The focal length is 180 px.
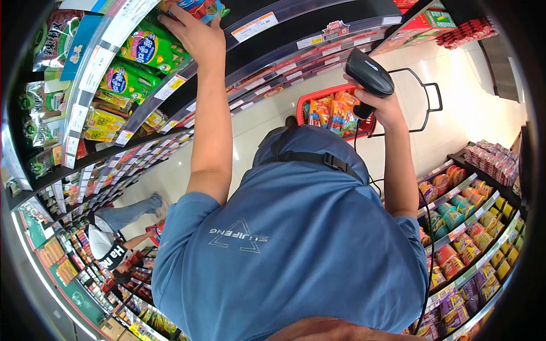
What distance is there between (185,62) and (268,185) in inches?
12.73

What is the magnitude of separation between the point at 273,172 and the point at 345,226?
16.0 centimetres

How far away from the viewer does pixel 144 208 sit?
1.47 metres

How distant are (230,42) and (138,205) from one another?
1.72m

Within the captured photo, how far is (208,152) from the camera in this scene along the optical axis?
314 millimetres

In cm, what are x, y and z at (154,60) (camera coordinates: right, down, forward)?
(-23.4, -22.0, 25.7)

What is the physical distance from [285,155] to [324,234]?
19.4 cm

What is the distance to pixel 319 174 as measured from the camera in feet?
0.96

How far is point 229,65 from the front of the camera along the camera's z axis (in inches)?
22.48

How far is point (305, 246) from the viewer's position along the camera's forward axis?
18.8cm

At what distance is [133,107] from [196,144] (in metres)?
0.30

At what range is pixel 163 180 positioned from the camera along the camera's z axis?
198.4cm

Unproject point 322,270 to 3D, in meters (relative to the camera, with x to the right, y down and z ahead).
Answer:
(0.063, 0.118, 0.162)

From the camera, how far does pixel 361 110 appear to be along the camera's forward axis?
0.32 m

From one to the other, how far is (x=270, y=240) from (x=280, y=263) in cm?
3.3

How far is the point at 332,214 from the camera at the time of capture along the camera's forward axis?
234 millimetres

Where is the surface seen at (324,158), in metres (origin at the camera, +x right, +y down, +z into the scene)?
(0.112, -0.013, 0.324)

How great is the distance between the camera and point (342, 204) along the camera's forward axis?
0.821 ft
